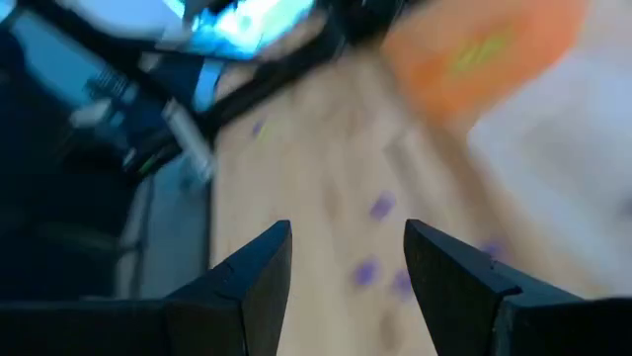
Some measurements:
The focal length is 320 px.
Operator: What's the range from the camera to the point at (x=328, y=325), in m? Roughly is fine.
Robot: 0.36m
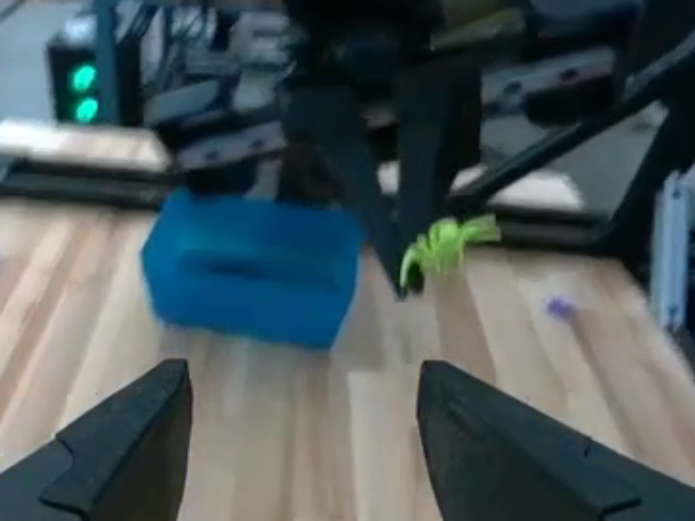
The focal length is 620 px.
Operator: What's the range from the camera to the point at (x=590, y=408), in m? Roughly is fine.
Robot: 0.55m
